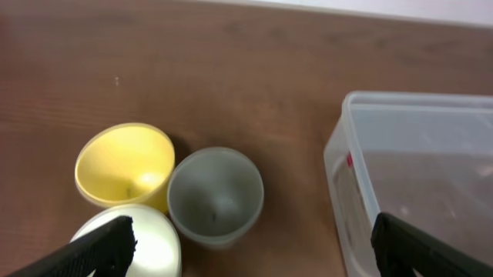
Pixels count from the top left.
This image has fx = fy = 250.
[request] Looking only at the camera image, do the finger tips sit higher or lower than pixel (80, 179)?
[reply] Lower.
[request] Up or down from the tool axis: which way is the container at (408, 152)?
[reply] Down.
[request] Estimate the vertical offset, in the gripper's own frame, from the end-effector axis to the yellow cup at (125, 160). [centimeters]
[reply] Down: 6.0cm.
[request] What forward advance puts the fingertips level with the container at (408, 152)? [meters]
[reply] About 0.229m.
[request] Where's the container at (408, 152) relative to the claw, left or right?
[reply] Right.
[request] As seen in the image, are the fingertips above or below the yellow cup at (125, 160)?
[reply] Below.
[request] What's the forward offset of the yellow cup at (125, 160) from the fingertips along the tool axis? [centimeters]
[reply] About 14.8cm.
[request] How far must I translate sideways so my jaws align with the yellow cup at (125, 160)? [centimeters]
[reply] Left: 12.5cm.
